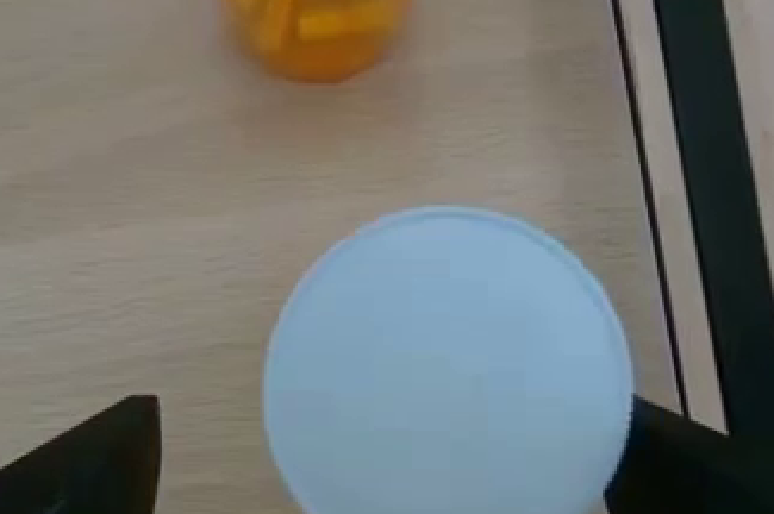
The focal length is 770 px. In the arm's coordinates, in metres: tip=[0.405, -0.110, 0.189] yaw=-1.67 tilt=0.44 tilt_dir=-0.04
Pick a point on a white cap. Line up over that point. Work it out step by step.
White cap: pixel (448, 358)
Spot straight below the gripper: (373, 421)
Gap right in the picture ≈ 0.008 m
Gap up in the picture ≈ 0.009 m
Picture right, in the arm's axes = (cos(yaw), sin(yaw)) = (cos(-1.67), sin(-1.67)) = (-0.099, -0.995)
Picture up, in the arm's axes = (-sin(yaw), cos(yaw)) = (0.995, -0.099)
Move = gap right × picture right + gap up × picture up = 0.008 × (-0.099, -0.995) + 0.009 × (0.995, -0.099) = (0.008, -0.009) m
Target = tip + move = (0.405, -0.110) + (0.008, -0.009) = (0.413, -0.119) m
Distance to move = √(0.008² + (-0.009)²) = 0.012 m
Already lined up (within 0.02 m)? 0.012 < 0.02, so yes
